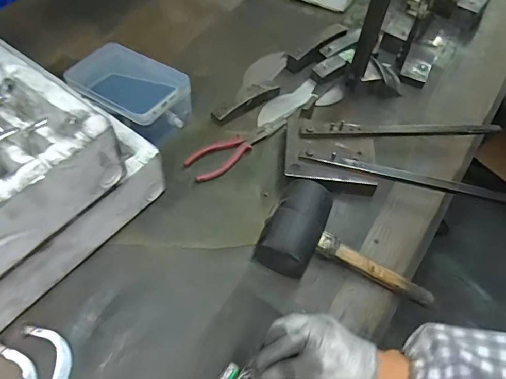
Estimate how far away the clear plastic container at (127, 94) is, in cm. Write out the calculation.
Edge pixels: (85, 56), (184, 125)
Real size: about 19.6 cm
Apparent size = sqrt((184 - 85)^2 + (125 - 56)^2) = 121 px
Focal length: about 390 px
Depth = focal length * real size / apparent size = 390 * 19.6 / 121 = 63.2 cm
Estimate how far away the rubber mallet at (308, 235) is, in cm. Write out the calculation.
Edge pixels: (267, 218), (433, 302)
Real size: about 24.8 cm
Apparent size = sqrt((433 - 267)^2 + (302 - 218)^2) = 186 px
Depth = focal length * real size / apparent size = 390 * 24.8 / 186 = 52.0 cm
